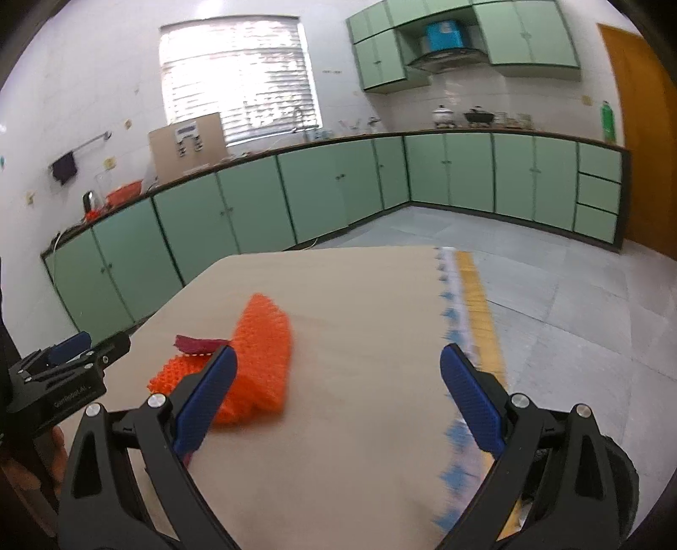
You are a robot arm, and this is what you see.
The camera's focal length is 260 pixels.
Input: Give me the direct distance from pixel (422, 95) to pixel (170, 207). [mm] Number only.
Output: 2669
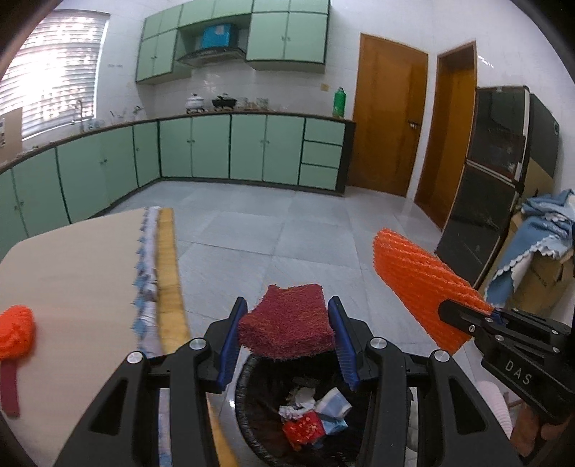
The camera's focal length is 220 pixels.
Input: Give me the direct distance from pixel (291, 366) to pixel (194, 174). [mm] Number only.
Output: 2271
